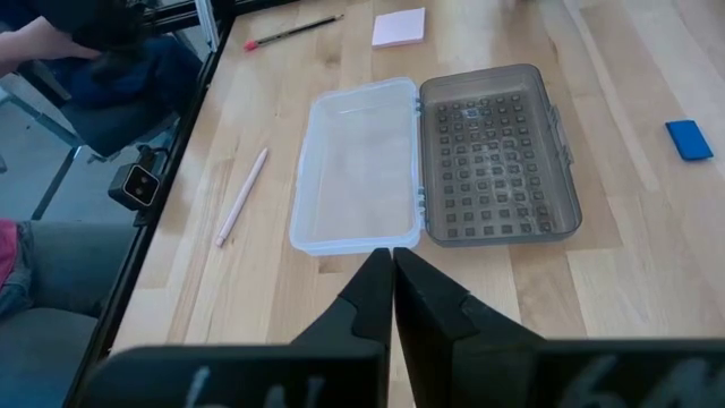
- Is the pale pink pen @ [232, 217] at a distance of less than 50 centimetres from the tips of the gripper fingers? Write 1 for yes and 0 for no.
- 1
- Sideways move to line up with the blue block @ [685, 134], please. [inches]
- 12.1 inches right
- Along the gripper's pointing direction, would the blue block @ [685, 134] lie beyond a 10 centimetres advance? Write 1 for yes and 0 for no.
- 1
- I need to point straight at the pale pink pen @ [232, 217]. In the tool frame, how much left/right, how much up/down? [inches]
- 6.9 inches left, then 4.4 inches down
